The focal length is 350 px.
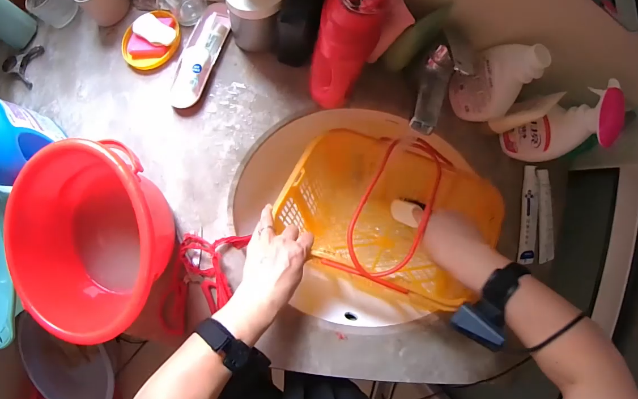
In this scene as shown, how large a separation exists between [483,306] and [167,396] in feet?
1.189

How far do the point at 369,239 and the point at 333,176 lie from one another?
13.2 cm

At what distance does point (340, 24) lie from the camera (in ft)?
1.104

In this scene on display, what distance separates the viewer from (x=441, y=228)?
1.431 feet

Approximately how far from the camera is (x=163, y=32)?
449mm

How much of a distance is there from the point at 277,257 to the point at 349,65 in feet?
0.806

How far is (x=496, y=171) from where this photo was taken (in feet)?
1.853

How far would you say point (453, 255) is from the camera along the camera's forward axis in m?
0.413

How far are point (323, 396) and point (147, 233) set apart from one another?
364 mm

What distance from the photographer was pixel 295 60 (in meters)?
0.483

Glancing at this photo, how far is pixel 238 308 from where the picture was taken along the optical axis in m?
0.386

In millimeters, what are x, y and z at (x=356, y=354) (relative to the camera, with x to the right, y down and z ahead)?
(56, 247, 518)

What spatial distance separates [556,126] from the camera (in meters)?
0.406

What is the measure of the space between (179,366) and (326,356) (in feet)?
0.868

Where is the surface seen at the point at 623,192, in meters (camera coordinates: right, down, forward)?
(0.522, -0.025, 0.434)

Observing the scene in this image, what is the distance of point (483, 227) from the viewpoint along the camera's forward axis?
1.642 feet

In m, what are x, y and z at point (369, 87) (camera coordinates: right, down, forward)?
(0.076, -0.180, 0.536)

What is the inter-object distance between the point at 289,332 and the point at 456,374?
0.308m
